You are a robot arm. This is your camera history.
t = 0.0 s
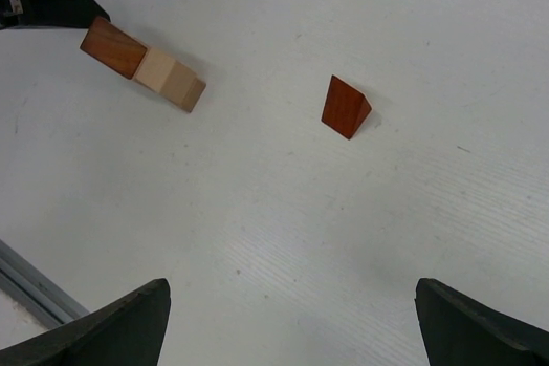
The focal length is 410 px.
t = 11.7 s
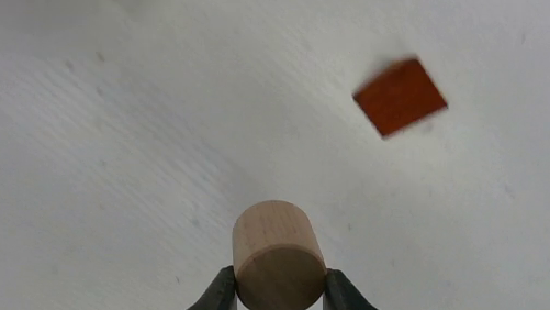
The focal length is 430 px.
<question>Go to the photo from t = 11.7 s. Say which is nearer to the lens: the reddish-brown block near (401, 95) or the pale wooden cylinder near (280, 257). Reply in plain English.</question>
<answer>Of the reddish-brown block near (401, 95) and the pale wooden cylinder near (280, 257), the shallower in depth is the pale wooden cylinder.</answer>
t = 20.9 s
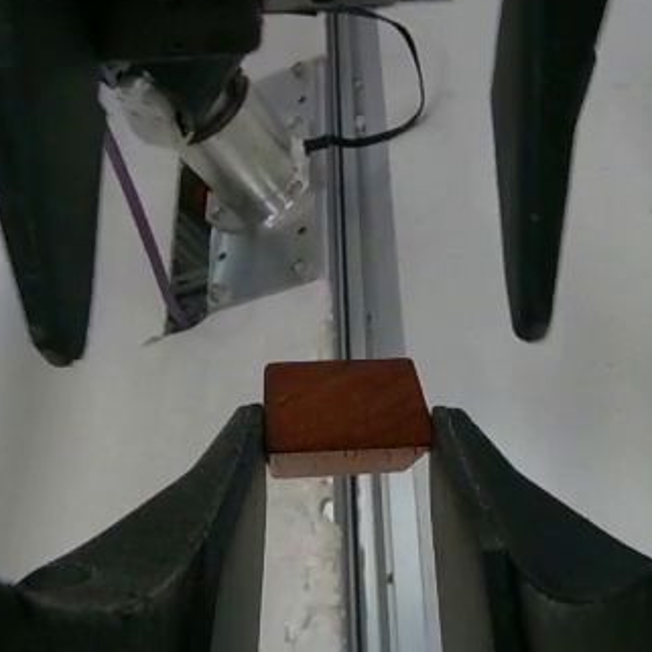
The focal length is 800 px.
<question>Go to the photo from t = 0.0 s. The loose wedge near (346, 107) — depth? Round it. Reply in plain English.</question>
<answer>The loose wedge near (346, 107) has a depth from the camera of 29 cm.</answer>
